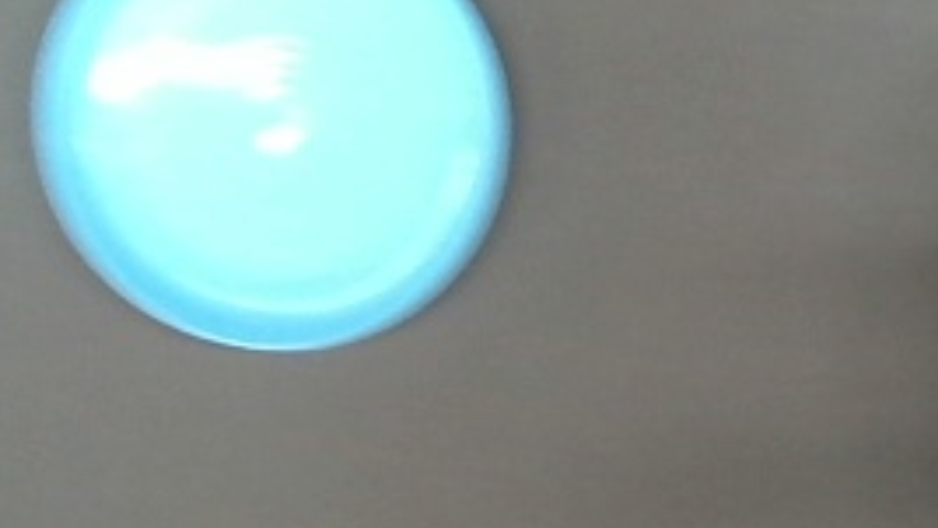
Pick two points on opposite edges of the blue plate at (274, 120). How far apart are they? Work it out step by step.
Real span ≈ 19.7 cm
Opposite edges: (33, 122), (512, 122)
Span in pixels = 512 − 33 = 479 px
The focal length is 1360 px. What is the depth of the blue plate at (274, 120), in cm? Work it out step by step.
Distance from the camera = focal length × real span / span in pixels = 1360 × 19.7 / 479 = 55.9 cm
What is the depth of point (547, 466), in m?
0.61
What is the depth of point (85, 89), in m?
0.56
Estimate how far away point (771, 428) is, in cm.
61.9
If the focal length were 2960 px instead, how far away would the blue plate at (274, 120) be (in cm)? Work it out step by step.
Distance from the camera = focal length × real span / span in pixels = 2960 × 19.7 / 479 = 121.7 cm
